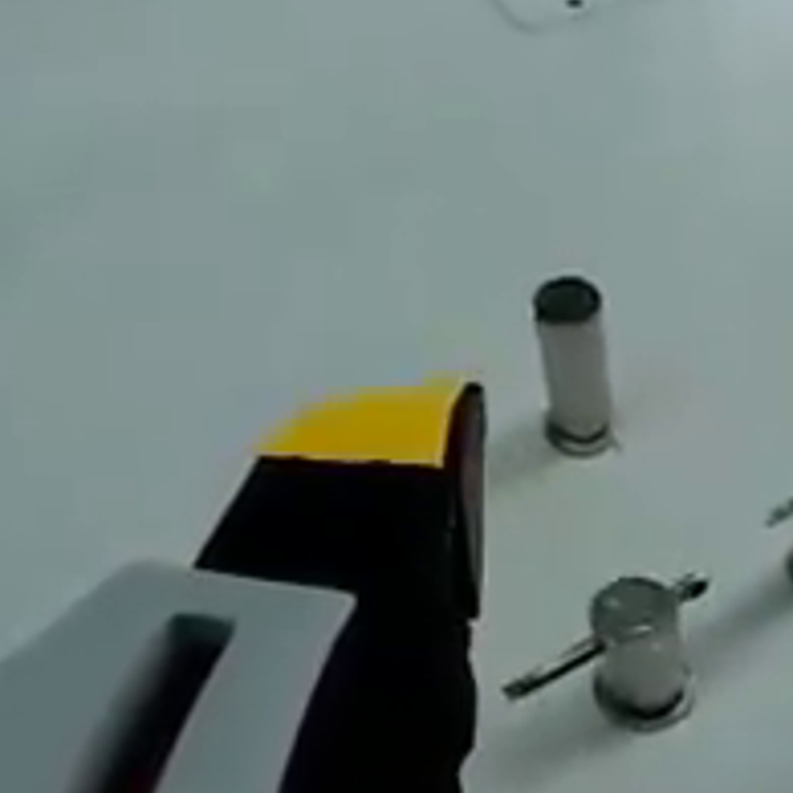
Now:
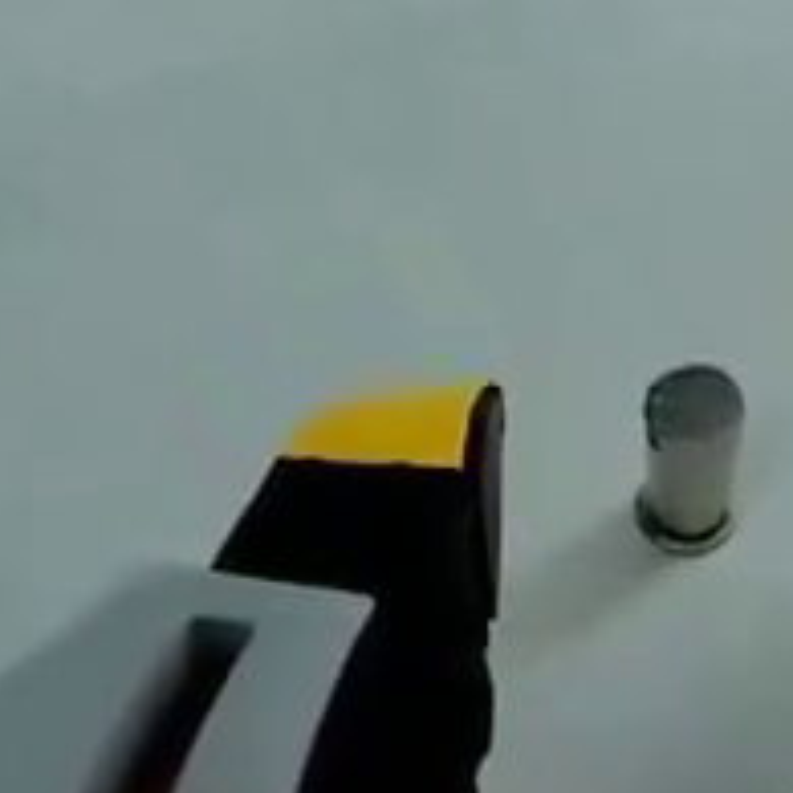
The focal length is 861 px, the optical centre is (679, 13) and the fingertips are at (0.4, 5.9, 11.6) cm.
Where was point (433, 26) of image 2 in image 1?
[464, 87]
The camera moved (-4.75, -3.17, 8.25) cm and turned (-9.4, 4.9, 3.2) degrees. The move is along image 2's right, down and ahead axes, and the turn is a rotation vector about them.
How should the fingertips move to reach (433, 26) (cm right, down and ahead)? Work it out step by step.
Match in image 1: (464, 87)
Lens distortion: small
Corrected for the turn = (464, 87) rotated by (9.4, -4.9, -3.2) degrees = (385, -40)
Parallax in y = -40 - 26 = -66 px
Pixels from centre = -40 - 13 = -53 px
Depth = (focal length * move down - pixels from centre * move ahead) / parallax = (861 * (-3.17) - (-53) * 8.25) / (-66) = (-2729.37 - (-437.25)) / (-66) = -2292.12 / (-66) = 34.7 cm
Right of the camera ≈ -10.2 cm
Down from the camera ≈ 0.6 cm
Offset = (right, down, depth) - fingertips = (-10.2, 0.6, 34.7) - (0.4, 5.9, 11.6) = (-10.6, -5.3, 23.1) cm
Is that point where the fingertips would close? no
